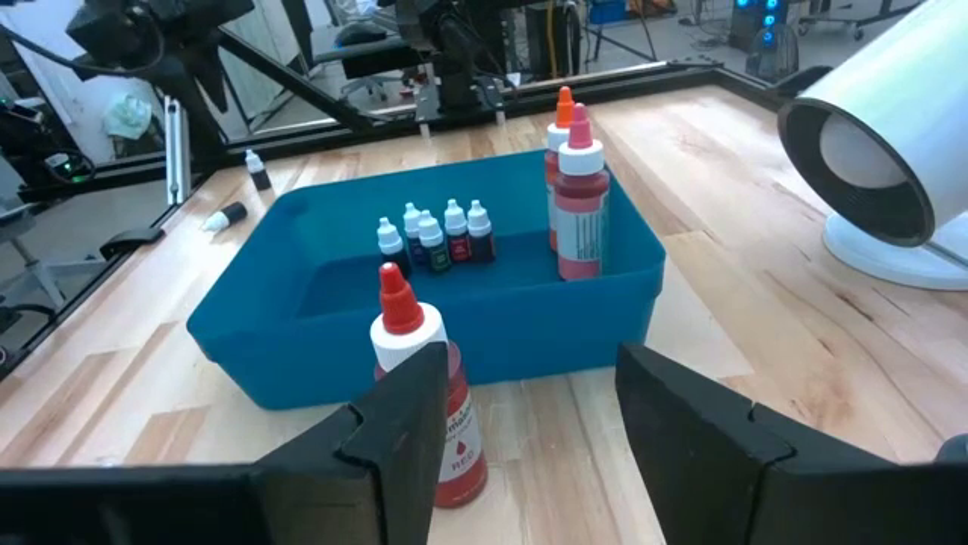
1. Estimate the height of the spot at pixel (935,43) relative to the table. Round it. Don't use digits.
fourteen centimetres
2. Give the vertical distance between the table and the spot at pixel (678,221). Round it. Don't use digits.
zero centimetres
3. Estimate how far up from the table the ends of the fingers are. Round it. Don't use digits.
thirteen centimetres
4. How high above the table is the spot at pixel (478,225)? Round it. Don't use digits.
four centimetres
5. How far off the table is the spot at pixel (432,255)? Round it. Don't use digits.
two centimetres
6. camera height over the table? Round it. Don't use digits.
twenty-one centimetres
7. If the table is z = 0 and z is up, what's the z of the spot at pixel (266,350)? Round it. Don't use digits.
six centimetres
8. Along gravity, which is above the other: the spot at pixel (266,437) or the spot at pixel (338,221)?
the spot at pixel (338,221)
